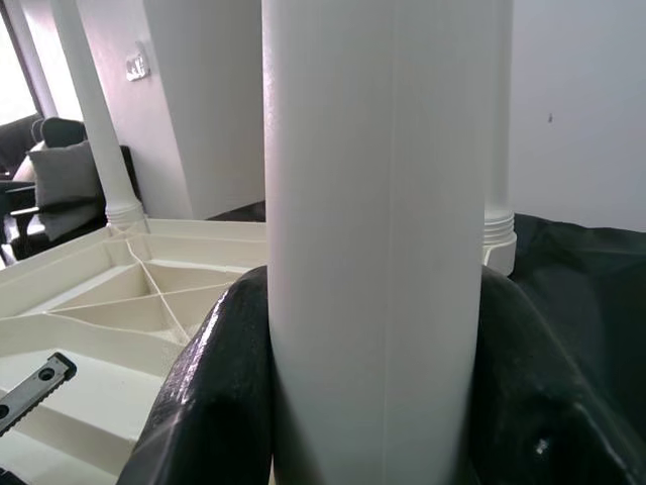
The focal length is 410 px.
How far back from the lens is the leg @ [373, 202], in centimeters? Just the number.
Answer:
5.6
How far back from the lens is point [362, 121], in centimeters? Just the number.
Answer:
5.5
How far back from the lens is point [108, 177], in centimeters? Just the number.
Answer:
54.7
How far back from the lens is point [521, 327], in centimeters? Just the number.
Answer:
6.0
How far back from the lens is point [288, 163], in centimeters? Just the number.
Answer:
6.0
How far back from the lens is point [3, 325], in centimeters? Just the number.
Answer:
30.2
